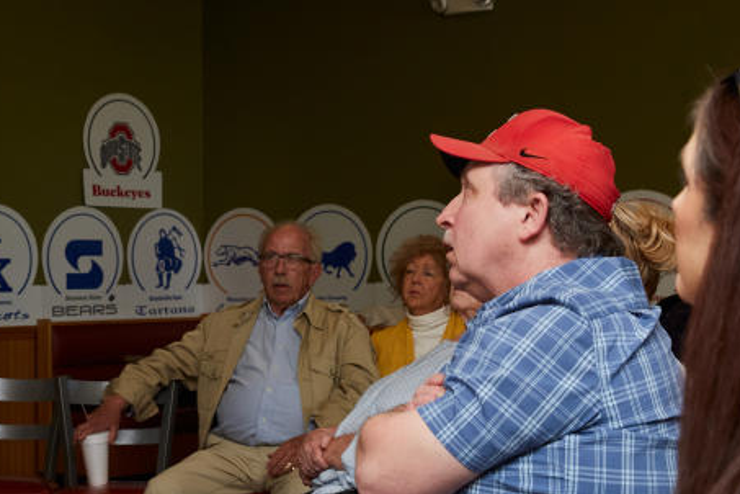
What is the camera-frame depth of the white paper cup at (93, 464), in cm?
463.3
